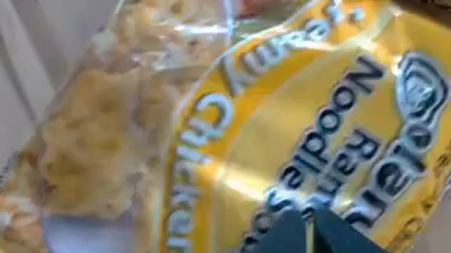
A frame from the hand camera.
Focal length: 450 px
For the fingers to line up with the yellow chicken packet seen at (235,151), the hand should shift 1.9cm to the left.
Ignoring sideways offset, the yellow chicken packet seen at (235,151) is ahead of the fingertips along the gripper's axis by 1.0cm.
Aiming the end effector at the yellow chicken packet seen at (235,151) requires, in the camera image, a move up.
